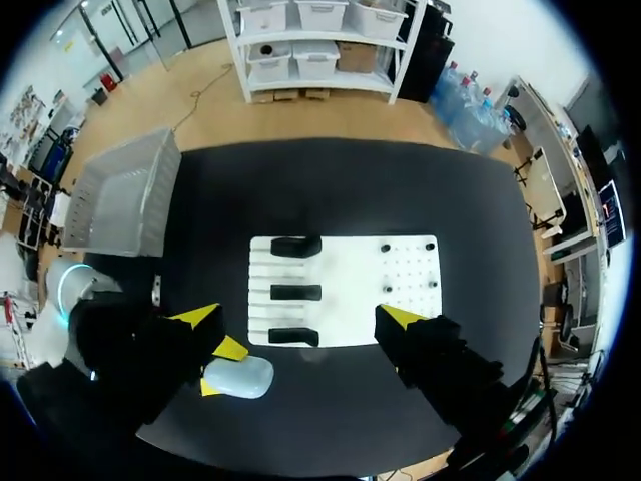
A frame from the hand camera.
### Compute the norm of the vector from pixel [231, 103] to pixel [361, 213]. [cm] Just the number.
163.7

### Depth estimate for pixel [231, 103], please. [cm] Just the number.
139.8

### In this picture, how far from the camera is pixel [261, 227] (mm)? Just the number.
319

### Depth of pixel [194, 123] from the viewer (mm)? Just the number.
1353

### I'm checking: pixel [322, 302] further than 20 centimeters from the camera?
yep

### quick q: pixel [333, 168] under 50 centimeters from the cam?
yep

